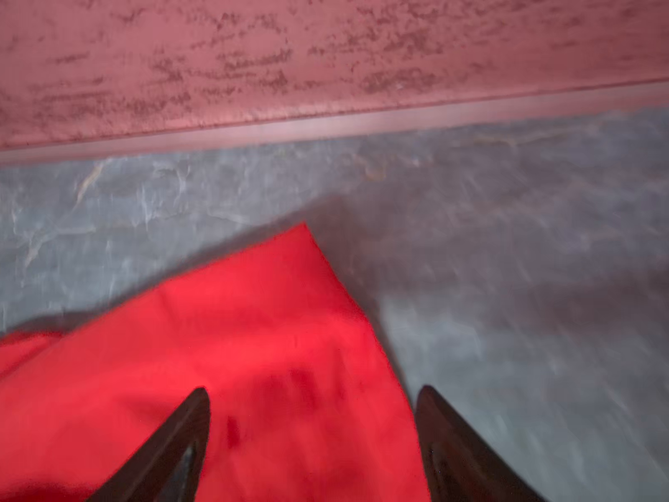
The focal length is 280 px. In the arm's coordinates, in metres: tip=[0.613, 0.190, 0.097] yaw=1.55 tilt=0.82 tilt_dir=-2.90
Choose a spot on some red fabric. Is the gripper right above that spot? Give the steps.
Red fabric: pixel (256, 328)
Where the gripper would land: (339, 381)
Error right in the image ≈ -0.047 m
Error up in the image ≈ 0.027 m
Image right, in the arm's axes = (cos(yaw), sin(yaw)) = (cos(1.55), sin(1.55)) = (0.021, 1.000)
Image up, in the arm's axes = (-sin(yaw), cos(yaw)) = (-1.000, 0.021)
Move = error right × image right + error up × image up = -0.047 × (0.021, 1.000) + 0.027 × (-1.000, 0.021) = (-0.028, -0.046) m
Goal = tip + move = (0.613, 0.190) + (-0.028, -0.046) = (0.585, 0.144) m
Distance to move = √((-0.028)² + (-0.046)²) = 0.054 m
Lined up (within 0.02 m)? 0.054 ≥ 0.02, so no
